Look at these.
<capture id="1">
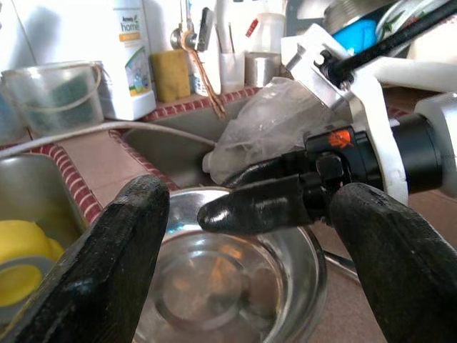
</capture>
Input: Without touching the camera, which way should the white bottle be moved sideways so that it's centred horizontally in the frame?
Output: right
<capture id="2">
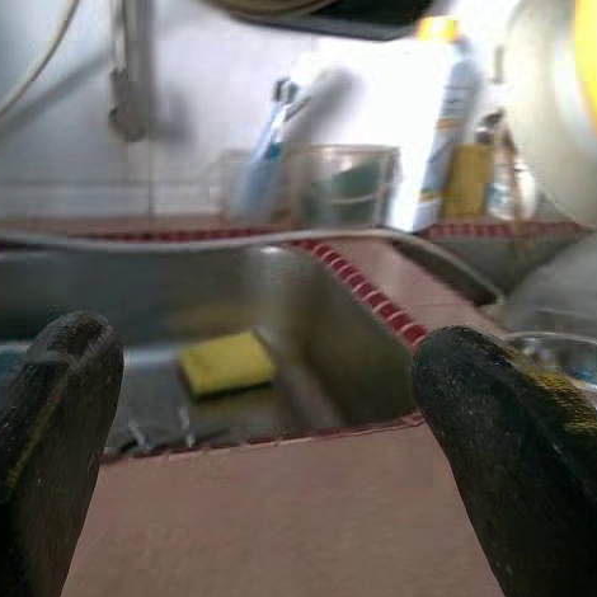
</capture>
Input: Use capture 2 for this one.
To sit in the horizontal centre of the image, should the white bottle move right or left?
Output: left
